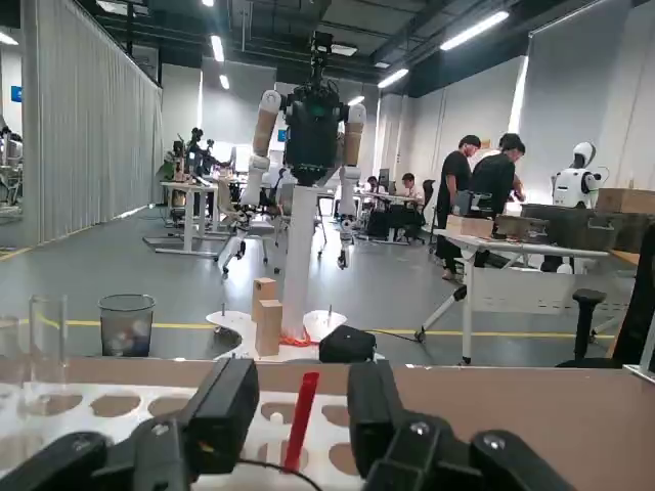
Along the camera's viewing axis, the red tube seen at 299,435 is 15.7 cm out.
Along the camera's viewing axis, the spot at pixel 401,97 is 707.1 cm out.
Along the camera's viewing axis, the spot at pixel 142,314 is 191.1 cm out.
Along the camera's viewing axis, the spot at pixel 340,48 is 704.1 cm out.
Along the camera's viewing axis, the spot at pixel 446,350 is 248.4 cm out.
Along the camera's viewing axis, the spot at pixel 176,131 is 710.0 cm out.
